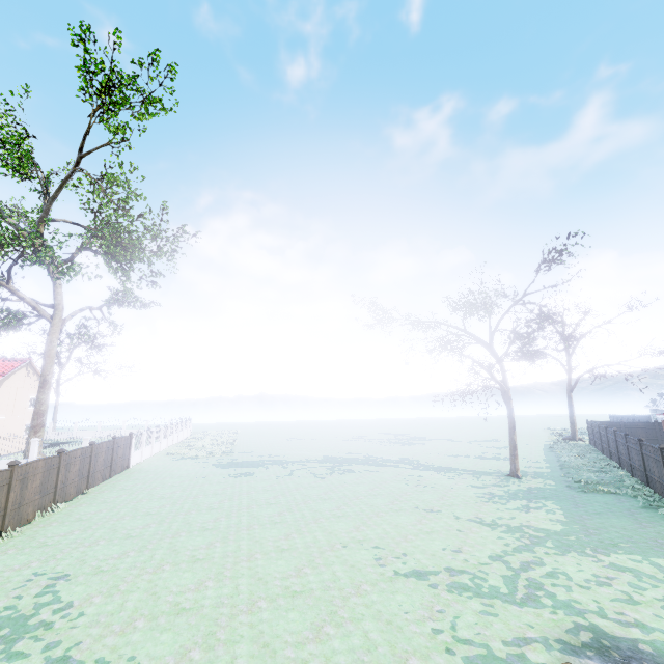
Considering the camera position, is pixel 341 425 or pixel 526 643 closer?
pixel 526 643

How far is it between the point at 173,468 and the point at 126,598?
1808cm

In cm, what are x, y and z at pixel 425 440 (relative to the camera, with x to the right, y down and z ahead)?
(1177, 1359, 4162)

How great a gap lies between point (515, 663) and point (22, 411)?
4817 cm

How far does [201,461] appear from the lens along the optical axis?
27.9m

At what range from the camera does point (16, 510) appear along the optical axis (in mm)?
12430

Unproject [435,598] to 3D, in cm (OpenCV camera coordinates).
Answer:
(243, 627, 782)

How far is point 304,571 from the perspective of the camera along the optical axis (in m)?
9.15

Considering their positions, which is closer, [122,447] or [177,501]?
[177,501]

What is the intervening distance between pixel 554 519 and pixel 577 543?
2.37 metres

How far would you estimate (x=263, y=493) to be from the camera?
17.1 meters

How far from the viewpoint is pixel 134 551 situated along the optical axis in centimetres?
1052

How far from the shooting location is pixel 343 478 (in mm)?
20141

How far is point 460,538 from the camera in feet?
36.6

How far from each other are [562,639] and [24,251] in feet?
110

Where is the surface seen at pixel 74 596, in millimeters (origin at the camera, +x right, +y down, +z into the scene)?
(-6285, 6437, 8094)

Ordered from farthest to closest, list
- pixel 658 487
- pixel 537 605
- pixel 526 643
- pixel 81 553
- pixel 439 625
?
pixel 658 487, pixel 81 553, pixel 537 605, pixel 439 625, pixel 526 643

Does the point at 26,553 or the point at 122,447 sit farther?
the point at 122,447

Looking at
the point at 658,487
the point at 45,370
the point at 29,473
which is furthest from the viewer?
the point at 45,370

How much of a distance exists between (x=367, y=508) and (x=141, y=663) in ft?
32.7

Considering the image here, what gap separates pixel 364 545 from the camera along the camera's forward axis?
10.8 meters

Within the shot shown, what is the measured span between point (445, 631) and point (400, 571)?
2481 millimetres

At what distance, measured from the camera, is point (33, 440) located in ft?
76.4
